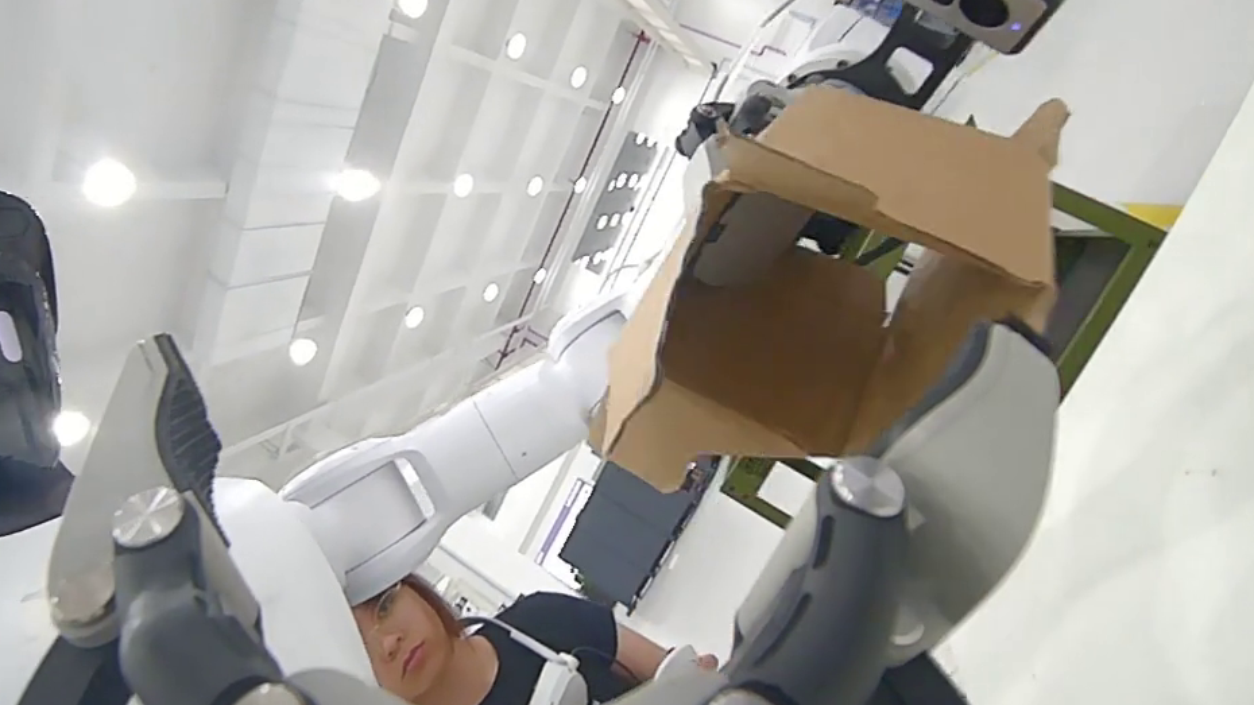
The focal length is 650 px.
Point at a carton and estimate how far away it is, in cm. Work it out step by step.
Pixel: (769, 348)
Edge pixels: (818, 455), (839, 90)
Size in the image = sqrt((839 - 818)^2 + (455 - 90)^2) = 366 px
True size: about 11.9 cm
Distance = focal length * true size / size in the image = 650 * 11.9 / 366 = 21.1 cm
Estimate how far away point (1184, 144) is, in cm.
145.0
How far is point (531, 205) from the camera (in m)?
6.573
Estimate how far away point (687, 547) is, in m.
4.122
